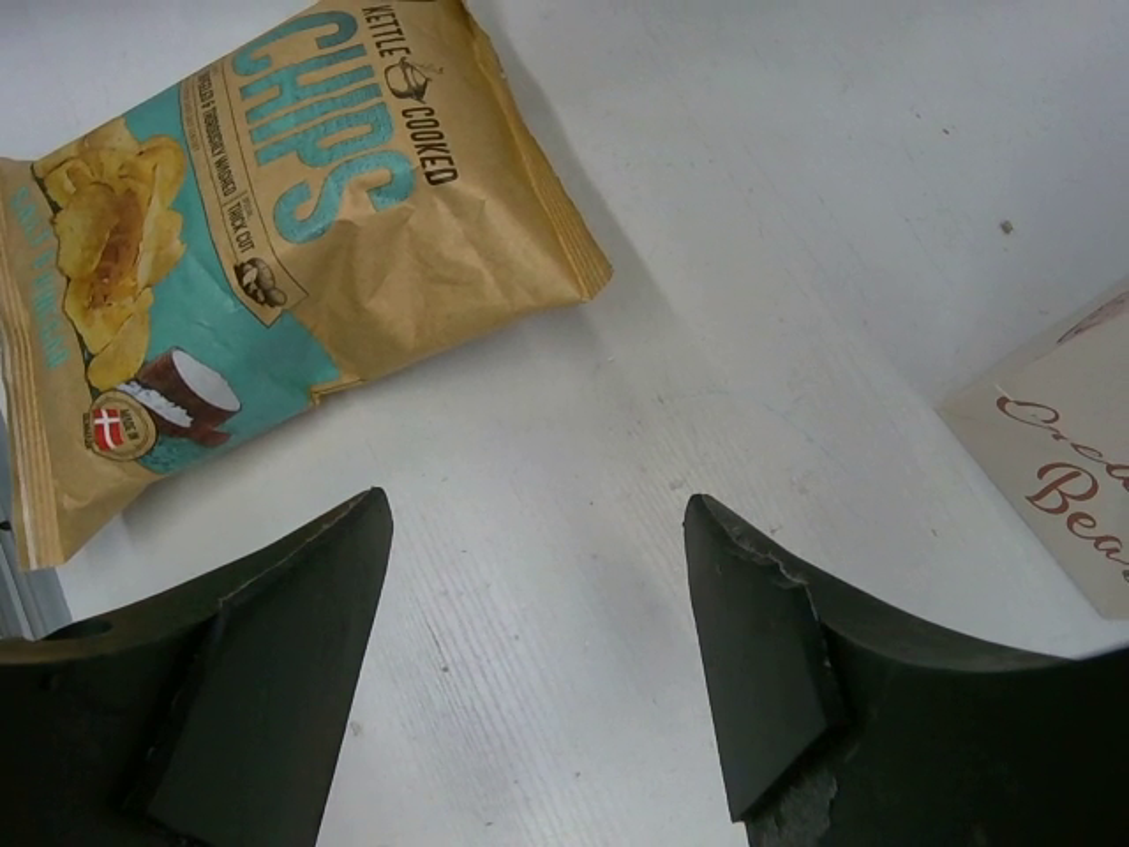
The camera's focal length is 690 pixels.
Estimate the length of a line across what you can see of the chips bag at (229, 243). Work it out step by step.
Physical size ≈ 14.2 cm
Edge pixels: (156, 97), (310, 404)
Size in the image = √((310 - 156)² + (404 - 97)²) = 343 px
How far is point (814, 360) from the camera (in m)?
0.318
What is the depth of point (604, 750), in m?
0.296
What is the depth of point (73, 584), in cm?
33.2
